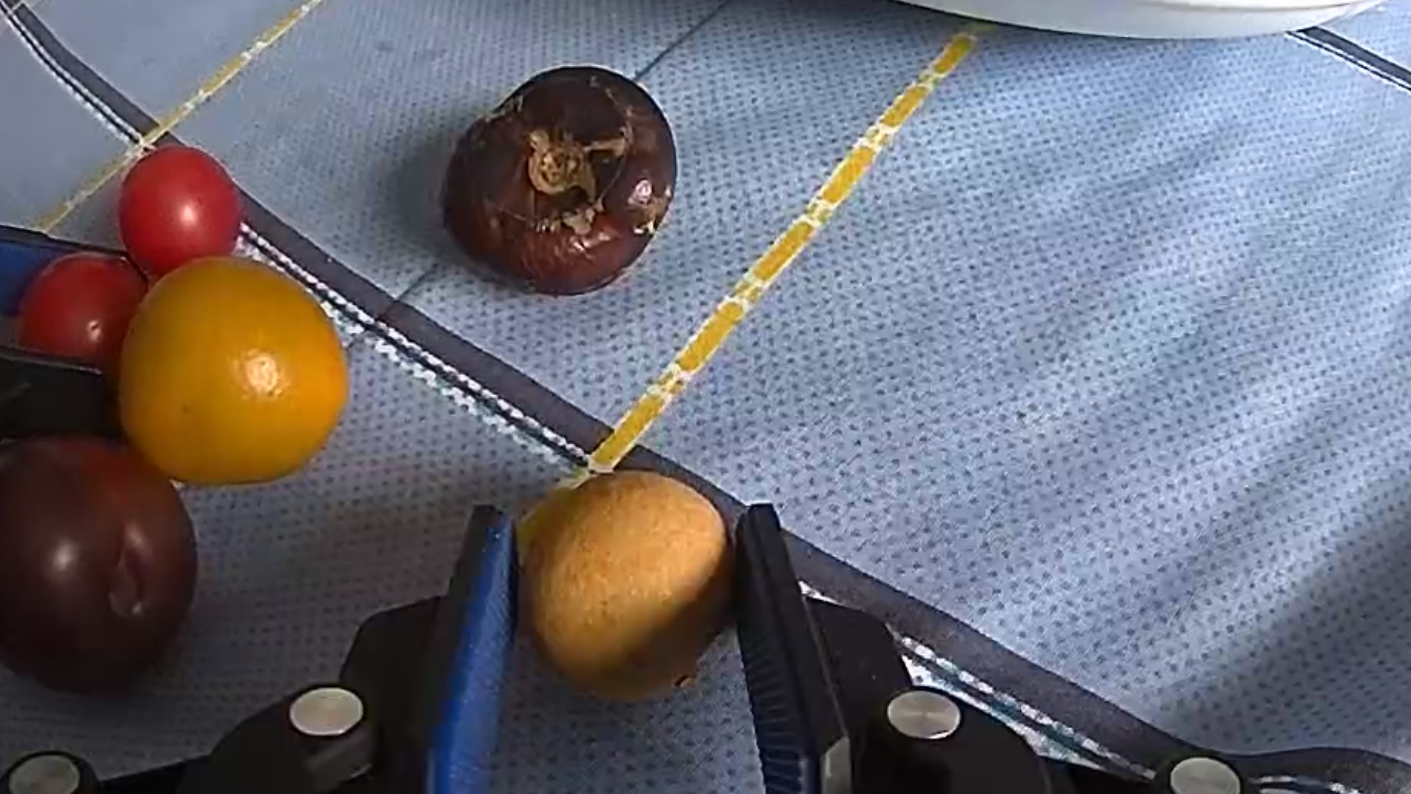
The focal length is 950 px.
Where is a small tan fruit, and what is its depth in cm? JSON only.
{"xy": [623, 577], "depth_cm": 10.9}
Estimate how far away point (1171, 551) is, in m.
0.117
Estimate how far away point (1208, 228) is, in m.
0.147
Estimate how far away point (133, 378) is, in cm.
13.4
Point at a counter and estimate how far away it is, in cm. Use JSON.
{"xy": [1086, 326], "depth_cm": 14.1}
